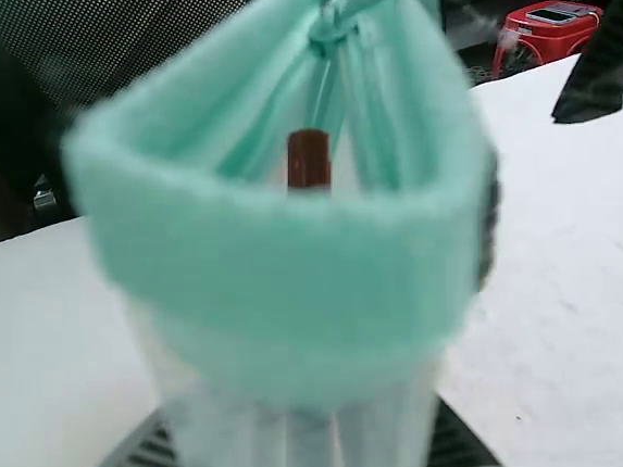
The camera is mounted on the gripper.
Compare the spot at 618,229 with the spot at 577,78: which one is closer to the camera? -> The spot at 577,78, I think.
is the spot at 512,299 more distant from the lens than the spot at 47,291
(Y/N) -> N
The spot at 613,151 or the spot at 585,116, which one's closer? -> The spot at 585,116 is closest.
